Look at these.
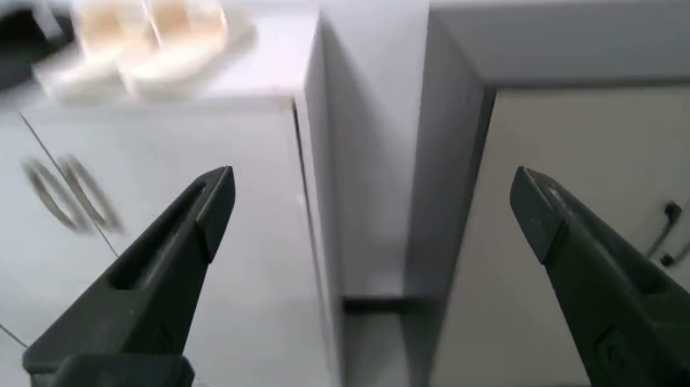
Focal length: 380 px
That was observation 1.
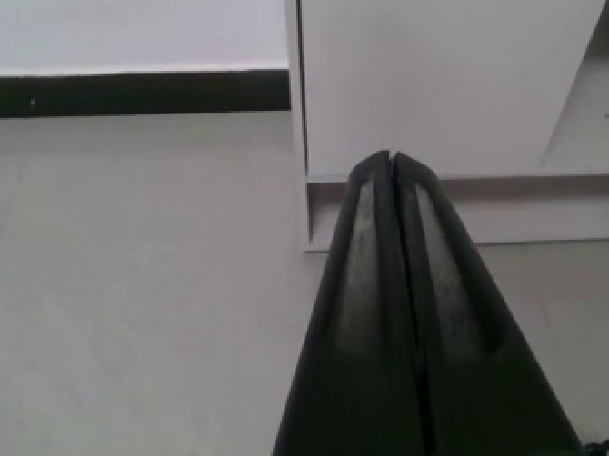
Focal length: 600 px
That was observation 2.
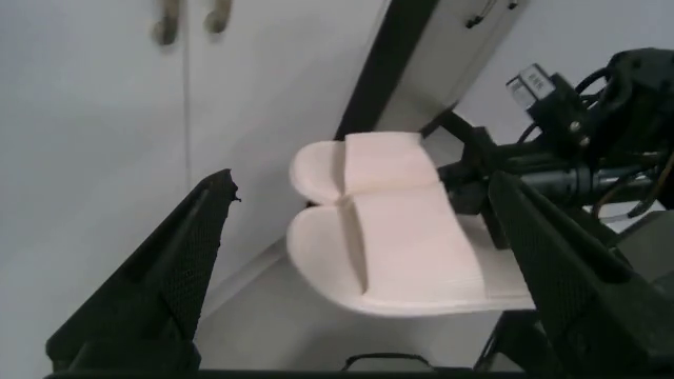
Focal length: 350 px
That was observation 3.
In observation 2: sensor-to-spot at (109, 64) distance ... 72.2 cm
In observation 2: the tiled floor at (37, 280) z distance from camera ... 64.7 cm
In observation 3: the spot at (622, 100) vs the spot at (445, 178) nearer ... the spot at (622, 100)
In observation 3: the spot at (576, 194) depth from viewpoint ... 28.0 cm
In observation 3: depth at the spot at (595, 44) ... 133.1 cm
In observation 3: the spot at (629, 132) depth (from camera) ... 25.6 cm
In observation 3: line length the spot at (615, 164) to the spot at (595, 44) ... 144.4 cm
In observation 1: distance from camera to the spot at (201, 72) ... 43.1 cm
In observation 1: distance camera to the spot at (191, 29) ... 49.1 cm
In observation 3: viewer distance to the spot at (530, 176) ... 27.6 cm
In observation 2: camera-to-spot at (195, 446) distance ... 54.8 cm
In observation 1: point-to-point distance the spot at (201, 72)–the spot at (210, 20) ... 11.7 cm
